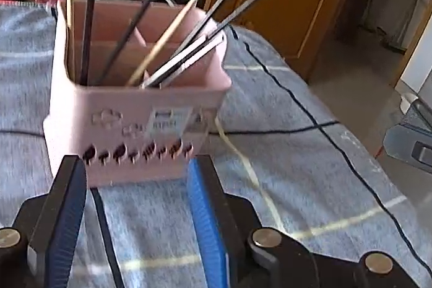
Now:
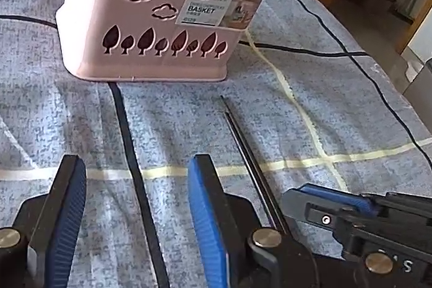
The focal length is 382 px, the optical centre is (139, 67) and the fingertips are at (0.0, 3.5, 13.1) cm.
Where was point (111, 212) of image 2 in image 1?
out of view
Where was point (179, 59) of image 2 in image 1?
[151, 162]
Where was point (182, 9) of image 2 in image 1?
[148, 126]
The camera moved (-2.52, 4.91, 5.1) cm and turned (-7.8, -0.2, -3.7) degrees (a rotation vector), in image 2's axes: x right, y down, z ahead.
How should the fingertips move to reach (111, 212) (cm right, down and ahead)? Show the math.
Match in image 1: out of view, so can't triangulate
Depth by eye ≈ 20.9 cm
Right of the camera ≈ -1.7 cm
Down from the camera ≈ 8.4 cm
From the fingertips = (right, down, depth) − fingertips = (-1.7, 8.4, 20.9) − (0.0, 3.5, 13.1) = (-1.7, 4.9, 7.8) cm
Between the fingers? no
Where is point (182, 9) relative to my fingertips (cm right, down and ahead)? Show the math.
Match in image 1: (148, 126)
Lens distortion: small
Corrected for the turn = (148, 126) rotated by (7.8, 0.2, 3.7) degrees = (147, 74)
Shift in y = 74 − 9 = 65 px
Pixels from centre = 74 − 67 = 7 px
Depth = (focal length × move down − pixels from centre × move ahead) / shift = (382 × 4.91 − 7 × 5.1) / 65 = (1875.62 − 35.7) / 65 = 1839.92 / 65 = 28.3 cm
Right of the camera = (x − centre x) × depth / focal length = (182 − 139) × 28.3 / 382 = 3.2 cm
Down from the camera = (y − centre y) × depth / focal length = (9 − 67) × 28.3 / 382 = -4.3 cm
From the fingertips = (right, down, depth) − fingertips = (3.2, -4.3, 28.3) − (0.0, 3.5, 13.1) = (3.2, -7.8, 15.2) cm
Between the fingers? no
